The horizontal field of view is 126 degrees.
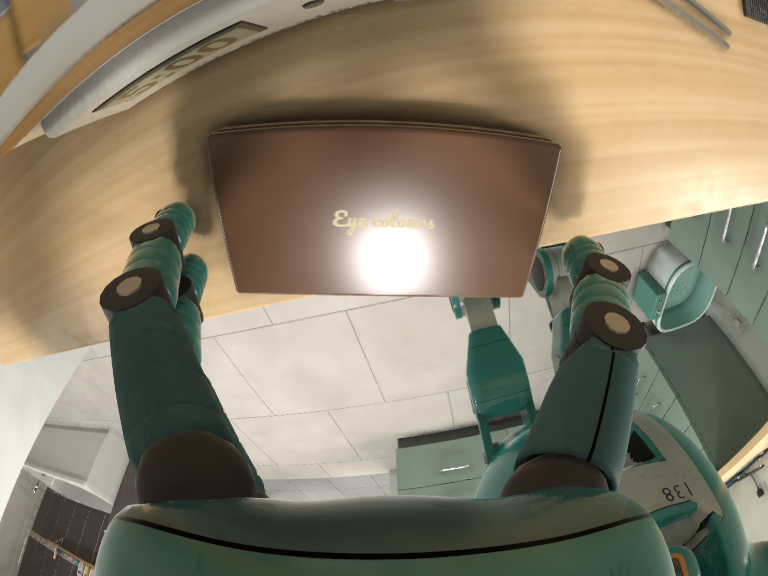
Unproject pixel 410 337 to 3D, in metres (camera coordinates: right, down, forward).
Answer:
(0.105, 0.197, 1.379)

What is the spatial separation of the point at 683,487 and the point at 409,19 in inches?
18.18

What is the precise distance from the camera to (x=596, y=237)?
43.70 inches

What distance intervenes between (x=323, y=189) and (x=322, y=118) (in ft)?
0.090

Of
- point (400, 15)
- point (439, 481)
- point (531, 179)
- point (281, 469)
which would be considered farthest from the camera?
point (281, 469)

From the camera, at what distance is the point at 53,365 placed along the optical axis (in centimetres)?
105.5

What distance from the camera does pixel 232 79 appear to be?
10.4cm

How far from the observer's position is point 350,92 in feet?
0.362

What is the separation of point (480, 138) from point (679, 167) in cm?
11.4

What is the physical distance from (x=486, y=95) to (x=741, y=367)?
6.085ft

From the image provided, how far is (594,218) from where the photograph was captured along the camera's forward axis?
0.140 meters

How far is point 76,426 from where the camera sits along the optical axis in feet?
6.863

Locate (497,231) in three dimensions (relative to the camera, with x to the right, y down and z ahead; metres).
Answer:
(0.044, -0.022, 0.128)

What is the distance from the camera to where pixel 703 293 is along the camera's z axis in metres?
1.136

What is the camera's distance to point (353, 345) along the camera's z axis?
55.15 inches

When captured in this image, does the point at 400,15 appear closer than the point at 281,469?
Yes

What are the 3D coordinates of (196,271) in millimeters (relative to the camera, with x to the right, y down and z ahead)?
(-71, -6, 120)

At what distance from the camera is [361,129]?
0.105 m

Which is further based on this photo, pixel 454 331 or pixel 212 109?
pixel 454 331

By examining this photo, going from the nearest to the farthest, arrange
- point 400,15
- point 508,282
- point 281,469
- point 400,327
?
point 400,15
point 508,282
point 400,327
point 281,469

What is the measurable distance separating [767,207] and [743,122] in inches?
34.82

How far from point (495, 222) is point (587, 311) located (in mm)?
56

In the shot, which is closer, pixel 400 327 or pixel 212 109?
pixel 212 109
